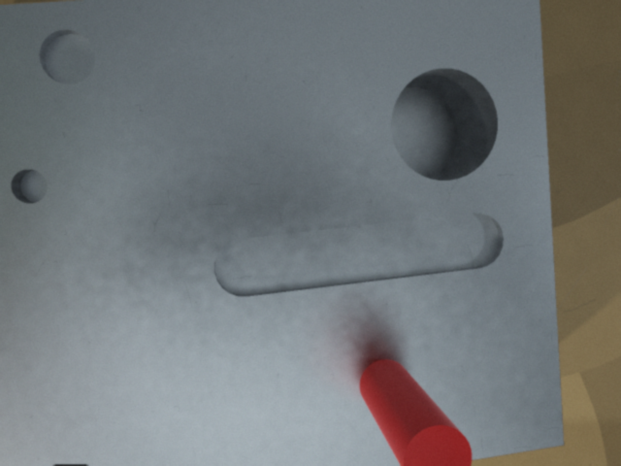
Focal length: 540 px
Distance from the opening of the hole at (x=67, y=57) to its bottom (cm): 0.5
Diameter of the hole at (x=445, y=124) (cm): 3.6
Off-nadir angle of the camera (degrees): 9
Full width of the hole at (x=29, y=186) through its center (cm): 1.0
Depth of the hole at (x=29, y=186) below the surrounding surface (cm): 0.7
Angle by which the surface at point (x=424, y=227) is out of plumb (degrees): 90
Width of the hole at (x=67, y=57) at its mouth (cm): 1.6
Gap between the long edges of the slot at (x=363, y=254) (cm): 1.9
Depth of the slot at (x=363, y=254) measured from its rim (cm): 0.3
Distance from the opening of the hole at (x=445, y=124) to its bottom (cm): 3.4
